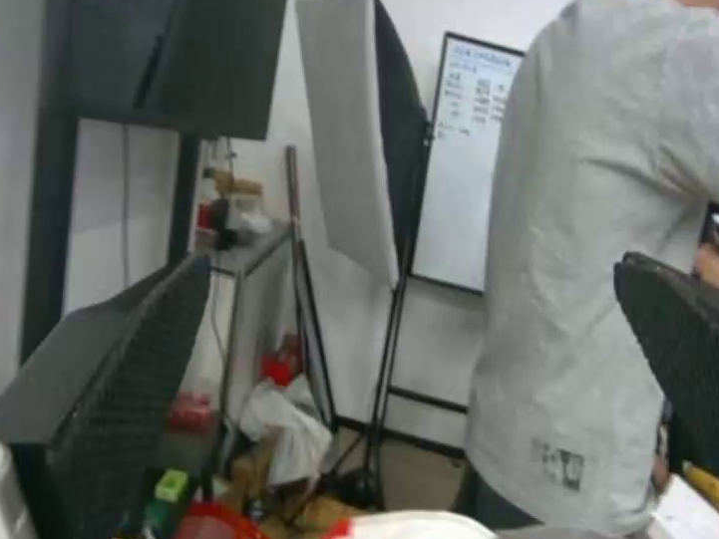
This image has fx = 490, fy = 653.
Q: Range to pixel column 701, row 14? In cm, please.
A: Somewhere near 66.1 cm.
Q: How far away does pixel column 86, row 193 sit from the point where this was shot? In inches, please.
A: That's 35.1 in.
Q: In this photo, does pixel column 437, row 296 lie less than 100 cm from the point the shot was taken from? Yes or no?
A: no
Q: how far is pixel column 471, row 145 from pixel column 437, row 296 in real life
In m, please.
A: roughly 0.645 m
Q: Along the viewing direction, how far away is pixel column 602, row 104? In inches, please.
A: Its depth is about 27.7 in.
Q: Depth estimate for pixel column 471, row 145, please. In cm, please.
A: 229.6 cm or so.
